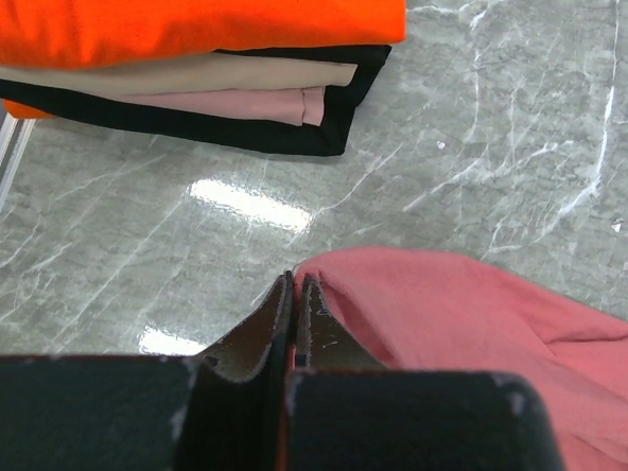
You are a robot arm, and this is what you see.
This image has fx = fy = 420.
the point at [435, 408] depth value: 0.03 m
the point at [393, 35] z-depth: 0.22 m
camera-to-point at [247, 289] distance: 0.34 m
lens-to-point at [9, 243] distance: 0.33 m
